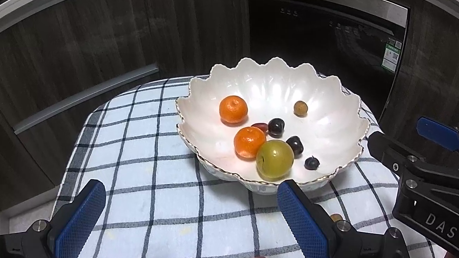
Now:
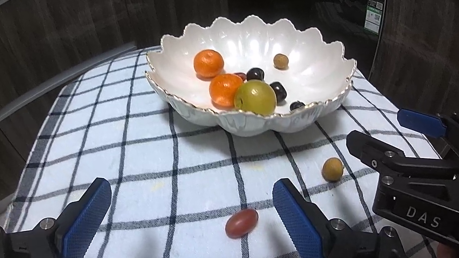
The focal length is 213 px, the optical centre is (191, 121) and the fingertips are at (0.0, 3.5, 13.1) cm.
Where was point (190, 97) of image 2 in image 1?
[215, 145]
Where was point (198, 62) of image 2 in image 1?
[223, 108]
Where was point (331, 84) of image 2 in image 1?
[345, 139]
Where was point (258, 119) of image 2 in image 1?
[276, 186]
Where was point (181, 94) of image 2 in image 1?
[207, 143]
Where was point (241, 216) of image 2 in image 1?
out of view
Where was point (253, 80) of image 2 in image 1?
[275, 139]
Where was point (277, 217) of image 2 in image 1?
out of view
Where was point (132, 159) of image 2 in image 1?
[162, 203]
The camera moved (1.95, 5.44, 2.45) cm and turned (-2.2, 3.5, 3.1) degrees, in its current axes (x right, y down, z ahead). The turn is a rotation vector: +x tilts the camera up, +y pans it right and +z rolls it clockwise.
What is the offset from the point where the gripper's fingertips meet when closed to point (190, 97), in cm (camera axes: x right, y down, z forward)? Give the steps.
Same point in image 1: (215, 145)
Lens distortion: small
Corrected for the turn = (215, 145) rotated by (2.2, -3.5, -3.1) degrees = (203, 136)
Shift in y = 136 - 97 = 39 px
Pixels from centre = 136 - 121 = 15 px
Depth = (focal length * move down - pixels from centre * move ahead) / shift = (213 * 5.44 - 15 * 2.45) / 39 = (1158.72 - 36.75) / 39 = 1121.97 / 39 = 28.8 cm
Right of the camera = (x - centre x) * depth / focal length = (190 - 191) * 28.8 / 213 = -0.1 cm
Down from the camera = (y - centre y) * depth / focal length = (97 - 121) * 28.8 / 213 = -3.2 cm
From the fingertips = (right, down, depth) - fingertips = (-0.1, -3.2, 28.8) - (0.0, 3.5, 13.1) = (-0.1, -6.7, 15.7) cm
Between the fingers? no
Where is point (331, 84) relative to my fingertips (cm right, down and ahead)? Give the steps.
Same point in image 1: (345, 139)
Lens distortion: too large to triangulate
Depth by eye ≈ 23.9 cm
Right of the camera ≈ 18.8 cm
Down from the camera ≈ -5.0 cm
From the fingertips = (right, down, depth) - fingertips = (18.8, -5.0, 23.9) - (0.0, 3.5, 13.1) = (18.8, -8.5, 10.8) cm
Between the fingers? no
